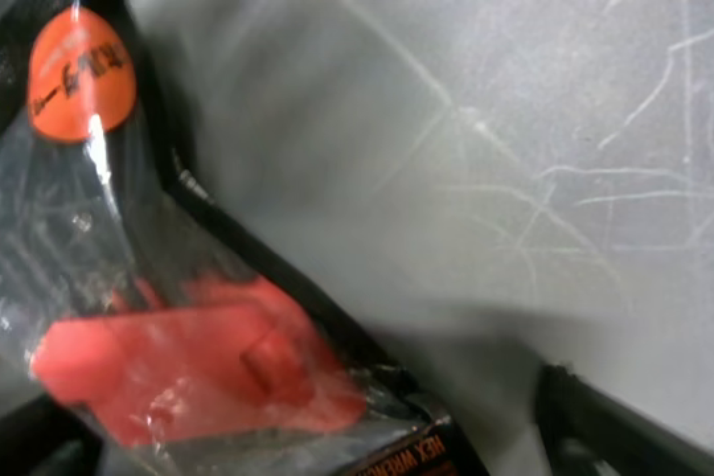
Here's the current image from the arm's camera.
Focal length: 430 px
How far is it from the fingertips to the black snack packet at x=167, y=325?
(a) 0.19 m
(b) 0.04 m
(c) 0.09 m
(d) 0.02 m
b

